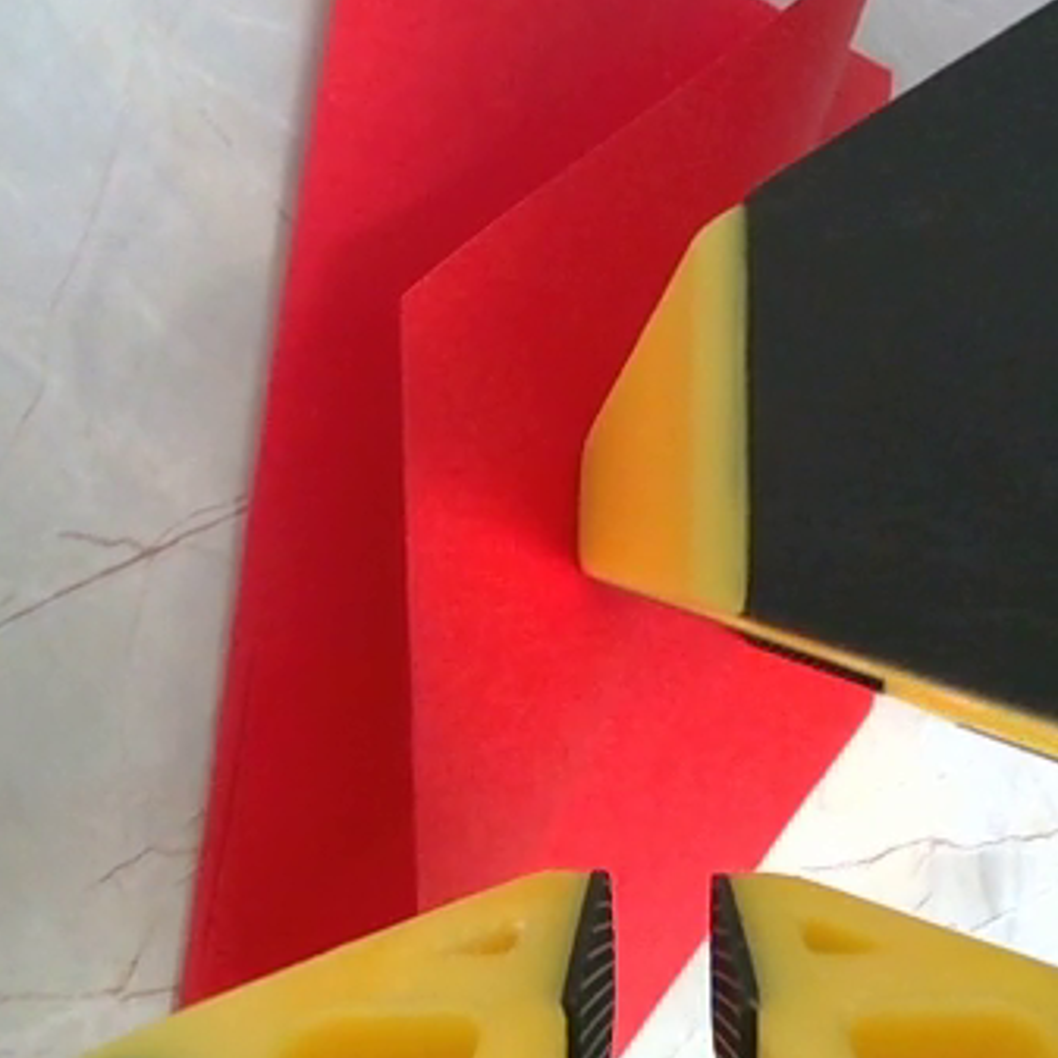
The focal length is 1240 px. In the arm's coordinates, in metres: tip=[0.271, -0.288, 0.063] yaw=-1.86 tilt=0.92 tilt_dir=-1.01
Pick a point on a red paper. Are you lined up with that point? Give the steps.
Red paper: pixel (513, 32)
Where the gripper would land if lowered vertically: (372, 873)
Error right in the image ~ 0.013 m
Error up in the image ~ 0.097 m
Image right, in the arm's axes = (cos(yaw), sin(yaw)) = (cos(-1.86), sin(-1.86)) = (-0.285, -0.958)
Image up, in the arm's axes = (-sin(yaw), cos(yaw)) = (0.958, -0.285)
Move = error right * image right + error up * image up = 0.013 * (-0.285, -0.958) + 0.097 * (0.958, -0.285) = (0.089, -0.040) m
Goal = tip + move = (0.271, -0.288) + (0.089, -0.040) = (0.360, -0.328) m
Distance to move = sqrt(0.089**2 + (-0.040)**2) = 0.098 m
Lined up (within 0.02 m)? 0.098 >= 0.02, so no
